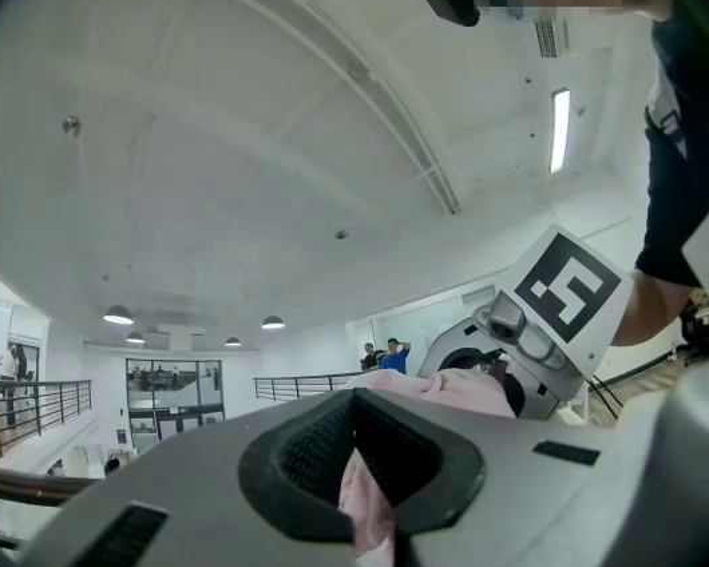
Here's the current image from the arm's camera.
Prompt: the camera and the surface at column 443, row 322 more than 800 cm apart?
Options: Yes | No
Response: No

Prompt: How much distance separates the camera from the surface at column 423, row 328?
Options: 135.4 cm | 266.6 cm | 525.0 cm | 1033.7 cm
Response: 525.0 cm

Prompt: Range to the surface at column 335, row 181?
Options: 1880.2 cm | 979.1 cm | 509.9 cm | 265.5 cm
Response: 265.5 cm

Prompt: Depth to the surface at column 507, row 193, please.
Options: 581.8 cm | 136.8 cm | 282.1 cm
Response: 282.1 cm

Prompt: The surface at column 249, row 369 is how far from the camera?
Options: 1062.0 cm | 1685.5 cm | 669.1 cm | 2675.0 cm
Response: 669.1 cm

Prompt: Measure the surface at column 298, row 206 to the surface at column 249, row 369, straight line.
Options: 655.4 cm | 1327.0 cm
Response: 655.4 cm

